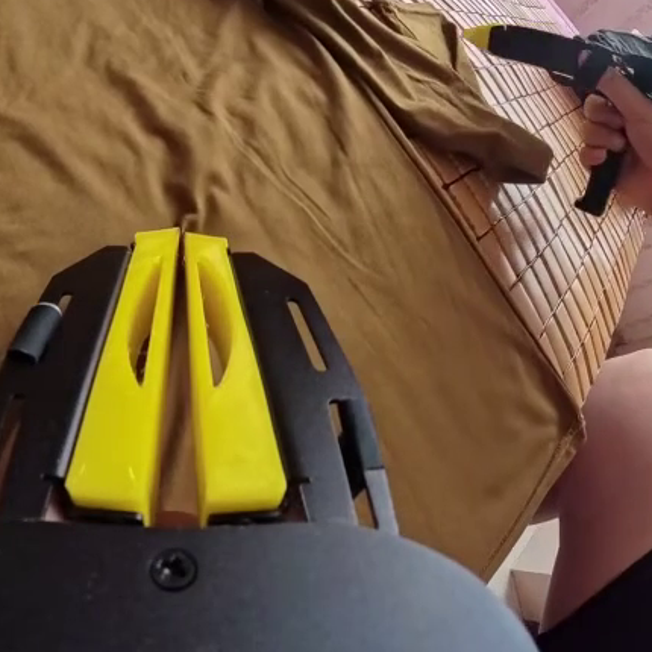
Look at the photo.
**Question:** What's the distance to the spot at (332, 169) from the camera position?
**Answer:** 0.204 m

**Question:** What's the distance to the spot at (270, 196) from the camera position?
**Answer:** 0.180 m

**Question:** What's the distance to the spot at (482, 67) from the camera position?
**Answer:** 0.351 m

**Question:** What's the distance to the spot at (314, 214) from the camera position?
**Answer:** 0.191 m

